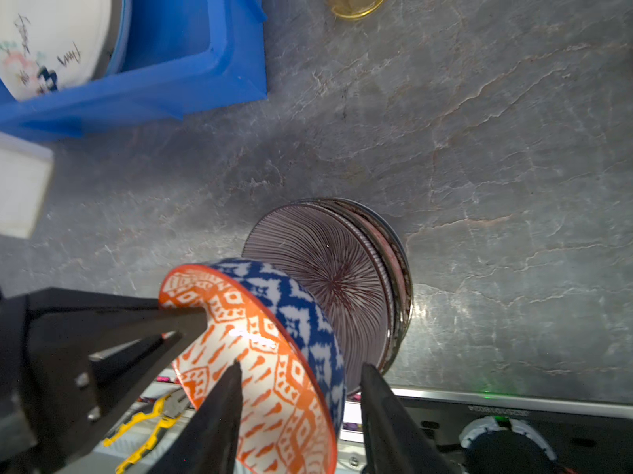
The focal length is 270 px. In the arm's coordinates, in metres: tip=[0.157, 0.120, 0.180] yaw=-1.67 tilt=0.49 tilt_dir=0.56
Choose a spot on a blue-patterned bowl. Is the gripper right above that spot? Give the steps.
Blue-patterned bowl: at (292, 305)
Going straight down, the gripper lands at: (304, 367)
Offset right in the image ≈ -0.008 m
Offset up in the image ≈ 0.018 m
Image right, in the arm's axes = (cos(yaw), sin(yaw)) = (cos(-1.67), sin(-1.67)) = (-0.099, -0.995)
Image up, in the arm's axes = (-sin(yaw), cos(yaw)) = (0.995, -0.099)
Move = offset right · image right + offset up · image up = -0.008 · (-0.099, -0.995) + 0.018 · (0.995, -0.099) = (0.019, 0.006) m
Target = tip + move = (0.157, 0.120) + (0.019, 0.006) = (0.176, 0.126) m
Length of the move = √(0.019² + 0.006²) = 0.01992 m
Lined up (within 0.02 m)? 0.01992 < 0.02, so yes
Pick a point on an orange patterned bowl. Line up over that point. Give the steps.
Orange patterned bowl: at (287, 438)
Going straight down, the gripper lands at: (304, 367)
Offset right in the image ≈ -0.022 m
Offset up in the image ≈ -0.064 m
Image right, in the arm's axes = (cos(yaw), sin(yaw)) = (cos(-1.67), sin(-1.67)) = (-0.099, -0.995)
Image up, in the arm's axes = (-sin(yaw), cos(yaw)) = (0.995, -0.099)
Move = offset right · image right + offset up · image up = -0.022 · (-0.099, -0.995) + (-0.064) · (0.995, -0.099) = (-0.062, 0.028) m
Target = tip + move = (0.157, 0.120) + (-0.062, 0.028) = (0.095, 0.148) m
Length of the move = √((-0.062)² + 0.028²) = 0.068 m
Lined up before the move (within 0.02 m)? 0.068 ≥ 0.02, so no
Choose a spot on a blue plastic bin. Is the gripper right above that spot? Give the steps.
Blue plastic bin: at (195, 58)
Going straight down, the gripper lands at: (304, 367)
Offset right in the image ≈ -0.092 m
Offset up in the image ≈ 0.148 m
Image right, in the arm's axes = (cos(yaw), sin(yaw)) = (cos(-1.67), sin(-1.67)) = (-0.099, -0.995)
Image up, in the arm's axes = (-sin(yaw), cos(yaw)) = (0.995, -0.099)
Move = offset right · image right + offset up · image up = -0.092 · (-0.099, -0.995) + 0.148 · (0.995, -0.099) = (0.156, 0.077) m
Target = tip + move = (0.157, 0.120) + (0.156, 0.077) = (0.313, 0.197) m
Length of the move = √(0.156² + 0.077²) = 0.174 m
Lined up (within 0.02 m)? 0.174 ≥ 0.02, so no
